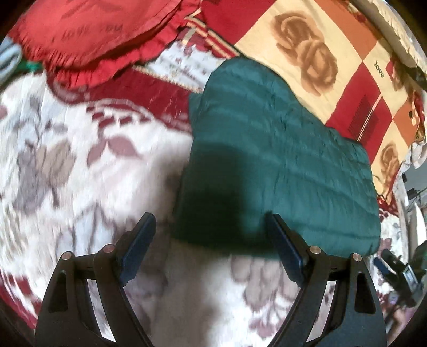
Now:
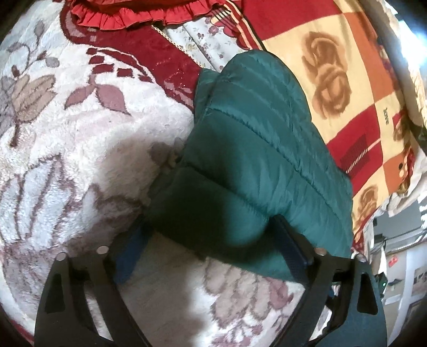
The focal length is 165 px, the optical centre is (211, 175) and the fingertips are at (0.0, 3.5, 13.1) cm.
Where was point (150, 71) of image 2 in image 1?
[147, 109]
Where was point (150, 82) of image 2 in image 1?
[150, 121]
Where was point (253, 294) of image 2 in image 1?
[280, 278]
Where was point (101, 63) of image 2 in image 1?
[102, 118]
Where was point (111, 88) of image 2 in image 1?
[119, 138]
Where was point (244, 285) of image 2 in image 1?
[269, 271]
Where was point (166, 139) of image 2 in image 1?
[176, 169]
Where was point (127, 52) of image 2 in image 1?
[121, 99]
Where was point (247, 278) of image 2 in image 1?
[271, 264]
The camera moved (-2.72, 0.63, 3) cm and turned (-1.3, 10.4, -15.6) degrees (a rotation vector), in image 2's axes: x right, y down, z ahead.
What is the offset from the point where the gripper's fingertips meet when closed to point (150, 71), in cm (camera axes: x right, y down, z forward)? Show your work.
Match in image 1: (147, 109)
Lens distortion: too large to triangulate
Depth by eye ≈ 18.8 cm
Right of the camera ≈ -8.6 cm
Down from the camera ≈ -14.6 cm
Offset = (right, down, depth) - fingertips = (-8.6, -14.6, 18.8) - (0.0, 3.5, 13.1) = (-8.6, -18.1, 5.7) cm
Between the fingers? no
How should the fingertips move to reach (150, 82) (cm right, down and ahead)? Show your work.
Match in image 1: (150, 121)
Lens distortion: too large to triangulate
Depth by eye ≈ 17.7 cm
Right of the camera ≈ -7.7 cm
Down from the camera ≈ -11.9 cm
Offset = (right, down, depth) - fingertips = (-7.7, -11.9, 17.7) - (0.0, 3.5, 13.1) = (-7.7, -15.4, 4.6) cm
Between the fingers? no
